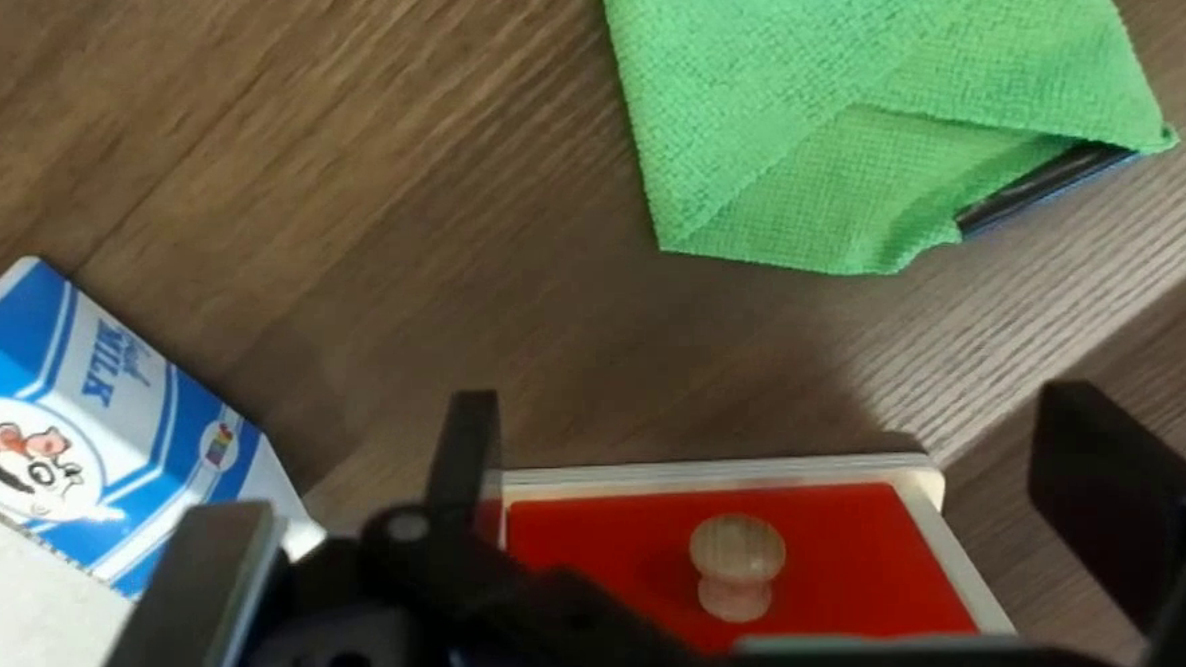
Question: Determine the physical width of the round wooden knob at column 738, row 550. Roughly is fine. Say it as you would aloud.
Answer: twenty-one millimetres

Question: The round wooden knob at column 738, row 550 and the cloth at column 875, row 54: distance? Roughly is fine. Say it as you would aloud.
Answer: one hundred twenty-eight millimetres

